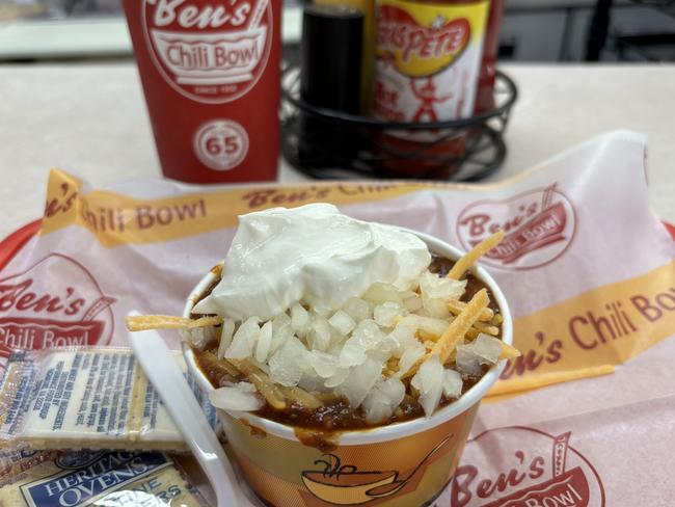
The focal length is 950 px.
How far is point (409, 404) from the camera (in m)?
0.454
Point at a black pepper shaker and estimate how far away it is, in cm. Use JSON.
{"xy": [330, 81], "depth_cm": 66.7}
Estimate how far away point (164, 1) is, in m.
0.571
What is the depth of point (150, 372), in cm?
52.7
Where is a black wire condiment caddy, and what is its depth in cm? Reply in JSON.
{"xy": [377, 148], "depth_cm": 69.0}
